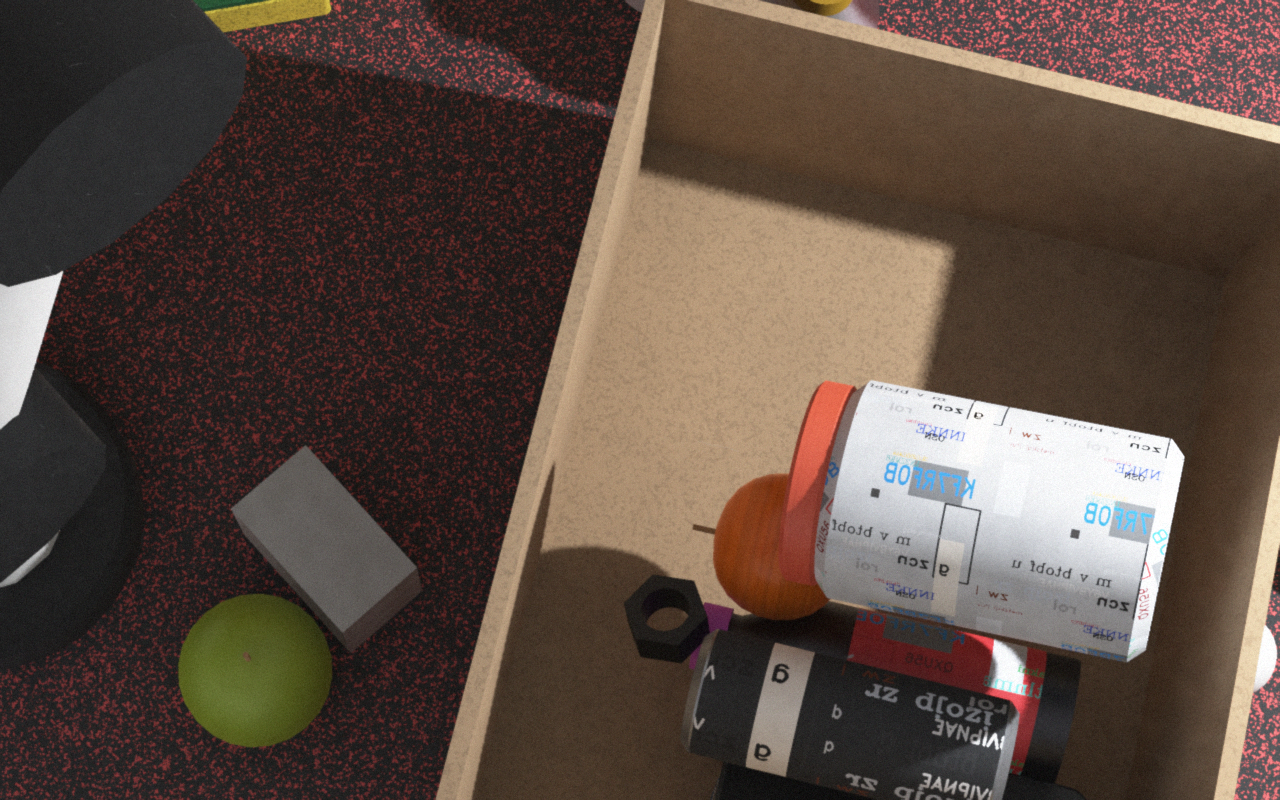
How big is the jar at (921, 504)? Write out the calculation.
Physical span ≈ 14.6 cm
Endpoints: (788, 478), (1164, 553)
Apparent span = √((1164 - 788)² + (553 - 478)²) = 383 px
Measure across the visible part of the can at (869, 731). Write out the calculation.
Physical span ≈ 13.3 cm
Endpoints: (690, 688), (1009, 765)
Apparent span = √((1009 - 690)² + (765 - 688)²) = 328 px
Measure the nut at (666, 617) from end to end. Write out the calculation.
Physical span ≈ 4.0 cm
Endpoints: (652, 575), (682, 662)
Apparent span = √((682 - 652)² + (662 - 575)²) = 92 px
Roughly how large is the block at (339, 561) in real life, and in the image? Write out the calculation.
Physical span ≈ 8.5 cm
Endpoints: (266, 479), (390, 618)
Apparent span = √((390 - 266)² + (618 - 479)²) = 186 px
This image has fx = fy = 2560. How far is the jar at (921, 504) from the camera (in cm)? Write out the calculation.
Distance from the camera = focal length × physical span / apparent span = 2560 × 14.6 / 383 = 97.6 cm
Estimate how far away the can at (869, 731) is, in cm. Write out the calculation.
Distance from the camera = focal length × physical span / apparent span = 2560 × 13.3 / 328 = 103.8 cm
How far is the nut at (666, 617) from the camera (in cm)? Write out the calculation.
Distance from the camera = focal length × physical span / apparent span = 2560 × 4.0 / 92 = 111.3 cm
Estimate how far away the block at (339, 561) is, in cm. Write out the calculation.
Distance from the camera = focal length × physical span / apparent span = 2560 × 8.5 / 186 = 117.0 cm
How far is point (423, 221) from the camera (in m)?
1.22
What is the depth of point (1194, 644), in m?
1.10
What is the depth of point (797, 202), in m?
1.23
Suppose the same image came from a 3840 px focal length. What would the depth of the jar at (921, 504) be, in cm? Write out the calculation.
Distance from the camera = focal length × physical span / apparent span = 3840 × 14.6 / 383 = 146.4 cm
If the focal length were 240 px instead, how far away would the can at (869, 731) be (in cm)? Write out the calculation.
Distance from the camera = focal length × physical span / apparent span = 240 × 13.3 / 328 = 9.7 cm
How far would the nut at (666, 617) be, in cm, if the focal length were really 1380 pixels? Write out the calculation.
Distance from the camera = focal length × physical span / apparent span = 1380 × 4.0 / 92 = 60.0 cm
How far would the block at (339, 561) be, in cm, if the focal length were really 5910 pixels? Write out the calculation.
Distance from the camera = focal length × physical span / apparent span = 5910 × 8.5 / 186 = 270.1 cm
